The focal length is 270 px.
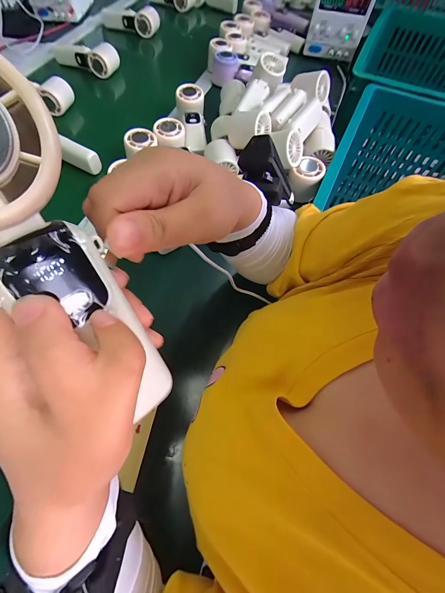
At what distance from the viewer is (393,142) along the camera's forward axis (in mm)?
626

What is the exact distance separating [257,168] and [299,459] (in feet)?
0.724

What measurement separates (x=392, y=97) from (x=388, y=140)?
0.328ft

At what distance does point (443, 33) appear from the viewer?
730mm

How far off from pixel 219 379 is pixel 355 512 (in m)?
0.138

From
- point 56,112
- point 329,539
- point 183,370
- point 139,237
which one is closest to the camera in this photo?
point 139,237

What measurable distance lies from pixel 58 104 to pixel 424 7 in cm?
97.7

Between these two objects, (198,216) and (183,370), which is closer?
(198,216)

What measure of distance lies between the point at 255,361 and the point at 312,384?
5.4 centimetres

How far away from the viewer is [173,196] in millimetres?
140

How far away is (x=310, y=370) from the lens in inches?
8.57

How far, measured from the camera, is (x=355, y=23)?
58.8 centimetres

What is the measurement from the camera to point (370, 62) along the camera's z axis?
0.794m

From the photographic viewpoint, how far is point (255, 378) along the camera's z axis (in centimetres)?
24.3

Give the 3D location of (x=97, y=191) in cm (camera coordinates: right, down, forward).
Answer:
(-6.0, -5.0, 12.3)

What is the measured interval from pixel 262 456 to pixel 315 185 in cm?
39.1

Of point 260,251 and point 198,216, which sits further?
point 260,251

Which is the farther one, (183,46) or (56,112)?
(183,46)

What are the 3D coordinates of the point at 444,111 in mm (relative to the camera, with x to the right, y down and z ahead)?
(431, -362, 535)

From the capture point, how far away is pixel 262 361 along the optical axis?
247mm

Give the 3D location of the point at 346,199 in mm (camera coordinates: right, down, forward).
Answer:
(354, -282, 789)

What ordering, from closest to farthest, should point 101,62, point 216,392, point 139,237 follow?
point 139,237, point 216,392, point 101,62

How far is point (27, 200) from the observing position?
83mm
